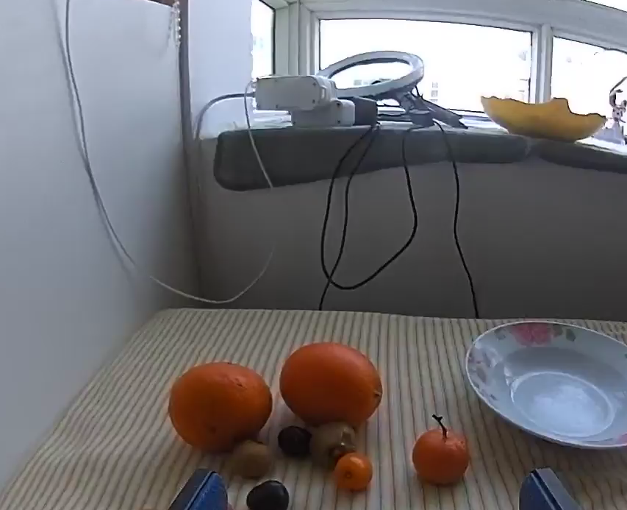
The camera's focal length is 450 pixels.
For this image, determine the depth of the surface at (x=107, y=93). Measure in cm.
approximately 43.2 cm
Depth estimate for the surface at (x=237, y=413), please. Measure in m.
approximately 0.281 m
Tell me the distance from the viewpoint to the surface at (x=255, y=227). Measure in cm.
approximately 63.2 cm
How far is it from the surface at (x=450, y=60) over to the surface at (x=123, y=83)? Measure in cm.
approximately 105.9 cm
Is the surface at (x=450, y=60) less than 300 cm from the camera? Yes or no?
yes
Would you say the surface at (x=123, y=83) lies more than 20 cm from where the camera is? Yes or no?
yes
